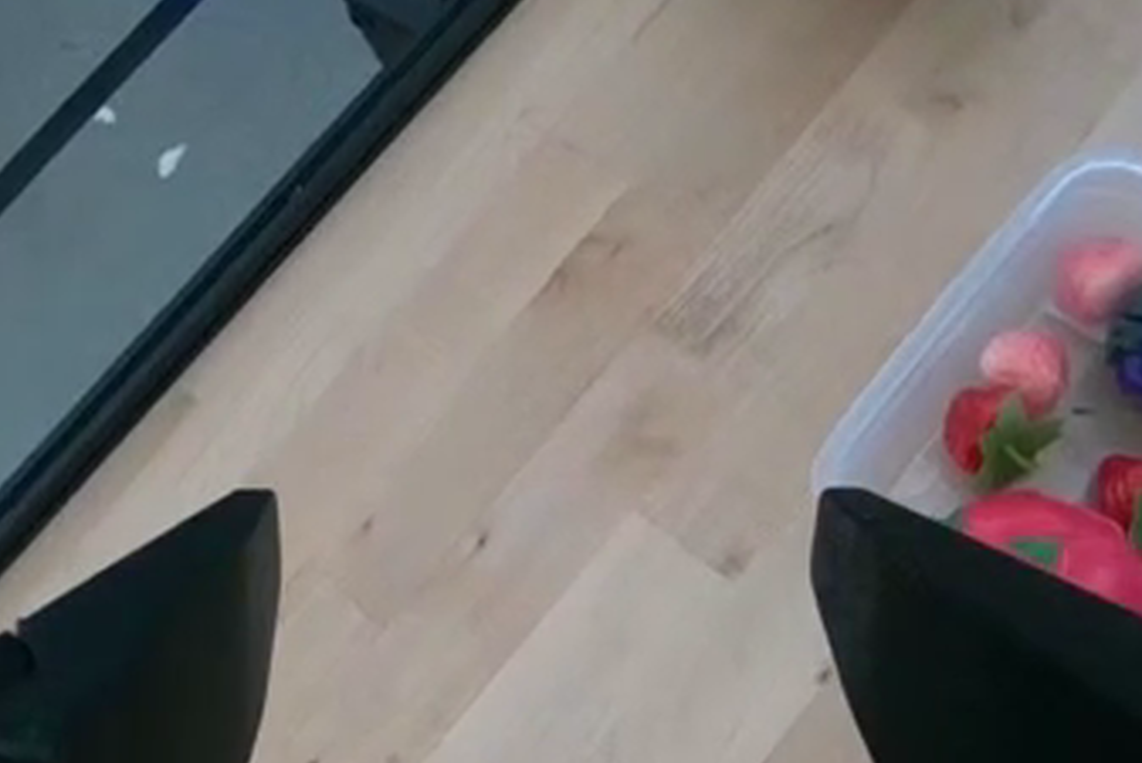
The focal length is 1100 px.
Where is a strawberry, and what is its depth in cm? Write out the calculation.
Position in the image: (994, 435)
Edge pixels: (950, 401), (1034, 464)
Apparent size = sqrt((1034 - 950)**2 + (464 - 401)**2) = 105 px
Actual size ~ 3.4 cm
Depth = focal length * actual size / apparent size = 1100 * 3.4 / 105 = 35.6 cm
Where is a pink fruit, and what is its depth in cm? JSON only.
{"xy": [1106, 266], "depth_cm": 38.6}
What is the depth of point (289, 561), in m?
0.464
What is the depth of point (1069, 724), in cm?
7.0
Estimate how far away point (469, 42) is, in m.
0.535
